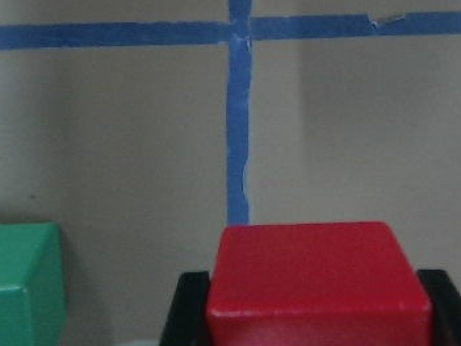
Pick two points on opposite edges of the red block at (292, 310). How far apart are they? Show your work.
Actual size ≈ 4.8 cm
Edge pixels: (208, 310), (430, 310)
Size in pixels = 430 - 208 = 222 px
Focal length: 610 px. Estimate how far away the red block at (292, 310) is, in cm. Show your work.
Depth = focal length · actual size / size in pixels = 610 · 4.8 / 222 = 13.2 cm
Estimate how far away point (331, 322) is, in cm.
13.1
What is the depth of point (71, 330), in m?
0.28
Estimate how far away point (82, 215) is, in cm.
26.5
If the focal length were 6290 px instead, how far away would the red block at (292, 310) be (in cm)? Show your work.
Depth = focal length · actual size / size in pixels = 6290 · 4.8 / 222 = 136.0 cm
